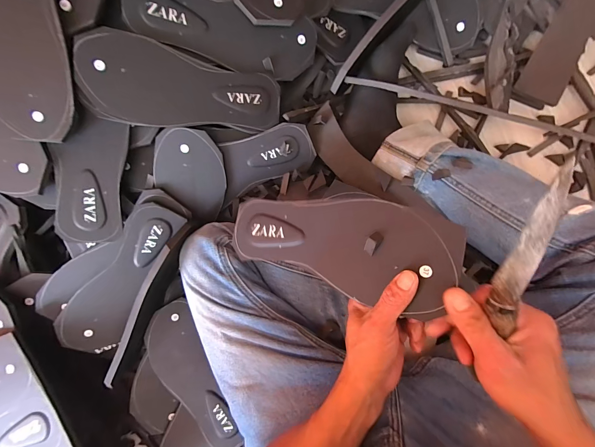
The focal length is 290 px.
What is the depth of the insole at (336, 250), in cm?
30.2
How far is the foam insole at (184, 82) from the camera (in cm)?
38.2
